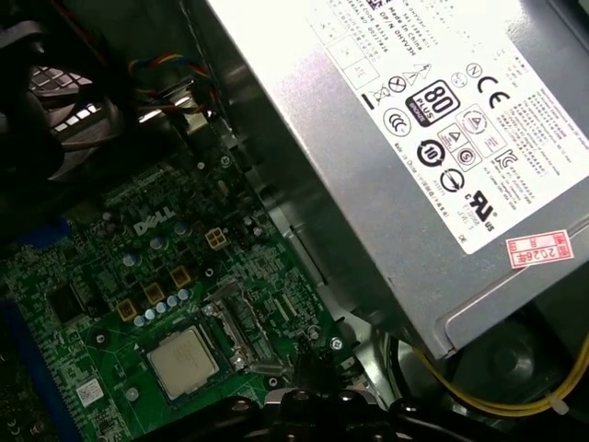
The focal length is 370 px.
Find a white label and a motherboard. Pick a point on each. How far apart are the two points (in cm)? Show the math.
White label: at (479, 131), depth ~ 9.0 cm
Motherboard: at (170, 303), depth ~ 21.3 cm
Gap across the image ~ 13.8 cm
Depth gap = 21.3 - 9.0 = 12.3 cm
Straight-line distance = sqrt(gap across the image**2 + depth gap**2) = sqrt(13.8**2 + 12.3**2) = 18.5 cm
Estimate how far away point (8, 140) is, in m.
0.121
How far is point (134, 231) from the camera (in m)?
0.228
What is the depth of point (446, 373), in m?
0.226
